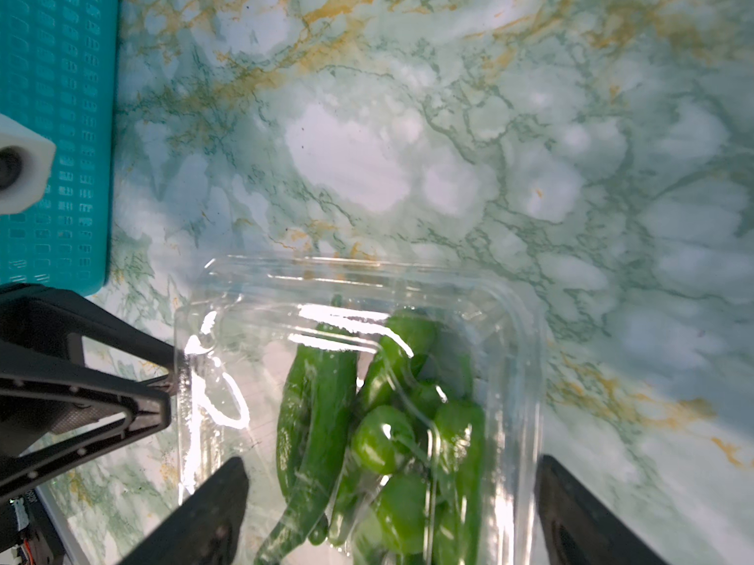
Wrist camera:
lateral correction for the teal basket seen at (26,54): left
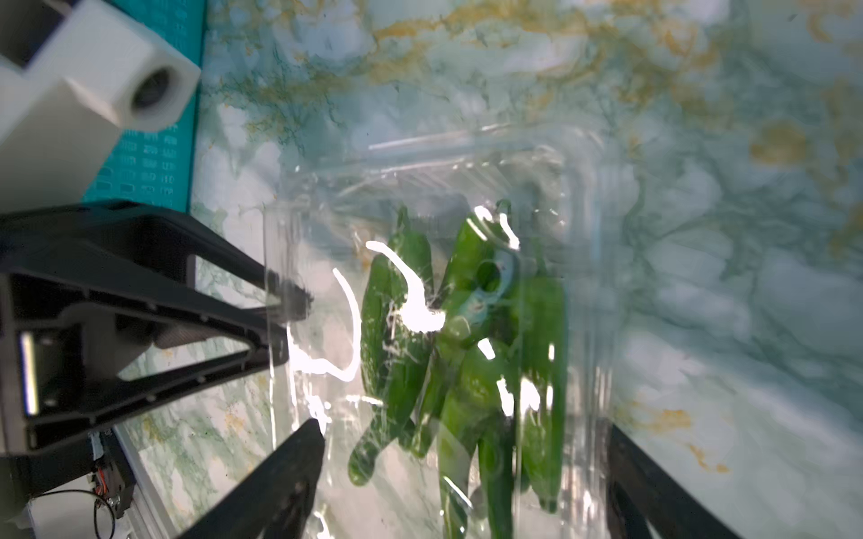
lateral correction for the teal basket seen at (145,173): left
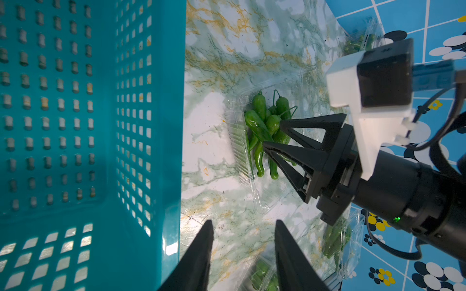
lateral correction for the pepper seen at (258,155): right
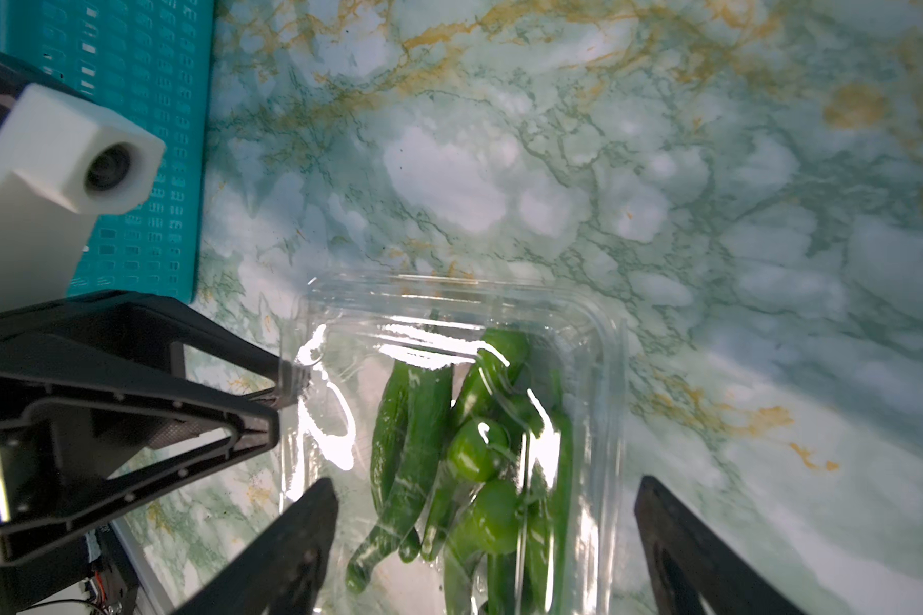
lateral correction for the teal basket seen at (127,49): left
